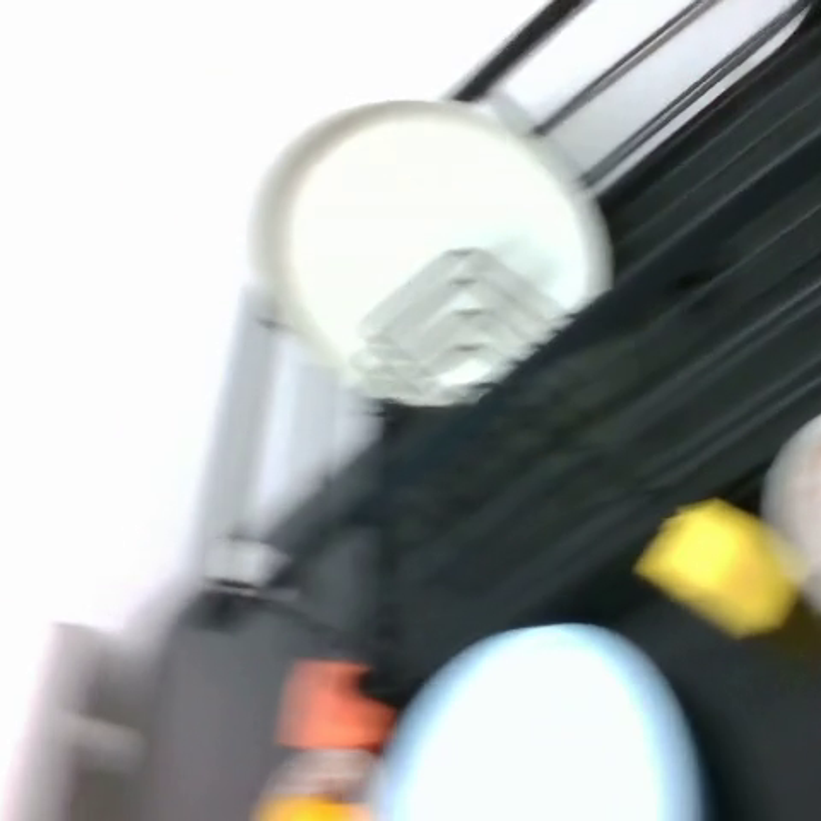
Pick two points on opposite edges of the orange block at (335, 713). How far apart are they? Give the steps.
True size ≈ 4.6 cm
Edge pixels: (335, 662), (335, 746)
Size in the image = 746 − 662 = 84 px
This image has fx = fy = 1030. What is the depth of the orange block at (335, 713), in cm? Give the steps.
Distance = focal length × true size / size in the image = 1030 × 4.6 / 84 = 56.4 cm
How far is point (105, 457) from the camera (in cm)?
85.4
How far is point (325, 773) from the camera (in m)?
0.577
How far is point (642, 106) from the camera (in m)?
0.665
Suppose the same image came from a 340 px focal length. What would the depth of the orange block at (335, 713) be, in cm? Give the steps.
Distance = focal length × true size / size in the image = 340 × 4.6 / 84 = 18.6 cm
